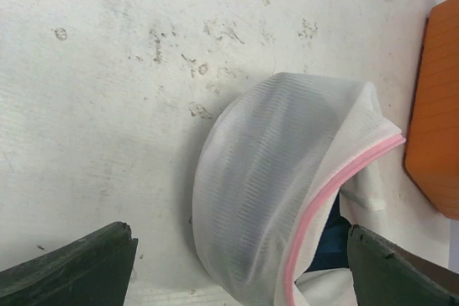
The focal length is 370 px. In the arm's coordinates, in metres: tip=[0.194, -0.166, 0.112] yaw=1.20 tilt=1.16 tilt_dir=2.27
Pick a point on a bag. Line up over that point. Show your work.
Bag: pixel (298, 134)
Where the gripper would land: (115, 221)
Gap right in the picture ≈ 0.080 m
Gap up in the picture ≈ 0.055 m
Picture right, in the arm's axes = (cos(yaw), sin(yaw)) = (cos(1.20), sin(1.20)) = (0.362, 0.932)
Picture up, in the arm's axes = (-sin(yaw), cos(yaw)) = (-0.932, 0.362)
Move = gap right · picture right + gap up · picture up = 0.080 · (0.362, 0.932) + 0.055 · (-0.932, 0.362) = (-0.022, 0.094) m
Goal = tip + move = (0.194, -0.166) + (-0.022, 0.094) = (0.172, -0.072) m
Length of the move = √((-0.022)² + 0.094²) = 0.097 m
Lined up before moving (within 0.02 m)? 0.097 ≥ 0.02, so no
